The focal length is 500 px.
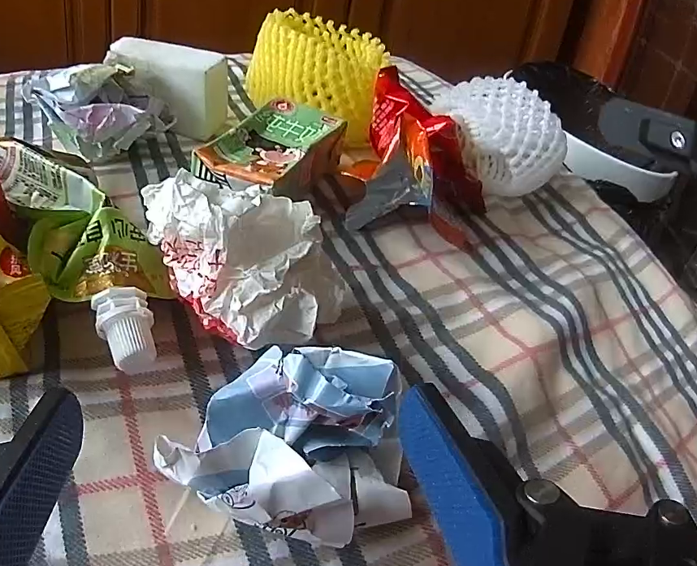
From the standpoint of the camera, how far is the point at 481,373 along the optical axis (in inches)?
7.85

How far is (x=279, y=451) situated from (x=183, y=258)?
0.086 metres

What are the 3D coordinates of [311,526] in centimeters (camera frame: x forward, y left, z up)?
(12.7, 0.7, -6.6)

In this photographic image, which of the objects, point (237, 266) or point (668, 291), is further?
point (668, 291)

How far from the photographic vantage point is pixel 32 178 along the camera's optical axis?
0.624ft

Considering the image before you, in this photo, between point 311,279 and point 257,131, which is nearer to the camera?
point 311,279

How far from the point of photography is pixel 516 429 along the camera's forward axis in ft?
0.602

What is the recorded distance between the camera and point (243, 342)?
16.4 cm

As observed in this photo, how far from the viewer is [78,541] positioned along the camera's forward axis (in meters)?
0.124

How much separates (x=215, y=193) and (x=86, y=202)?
6.6 centimetres

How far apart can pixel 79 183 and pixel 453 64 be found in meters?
0.896

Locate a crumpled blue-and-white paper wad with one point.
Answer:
(299, 445)

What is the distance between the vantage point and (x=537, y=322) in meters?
0.225

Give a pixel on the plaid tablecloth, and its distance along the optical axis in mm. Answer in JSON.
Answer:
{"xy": [520, 287], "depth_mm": 247}

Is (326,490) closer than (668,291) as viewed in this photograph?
Yes

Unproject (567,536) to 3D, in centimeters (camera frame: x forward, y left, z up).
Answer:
(6.8, -3.7, -4.0)

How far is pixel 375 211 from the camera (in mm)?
253

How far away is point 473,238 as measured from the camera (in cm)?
27.1

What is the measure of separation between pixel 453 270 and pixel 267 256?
0.116m
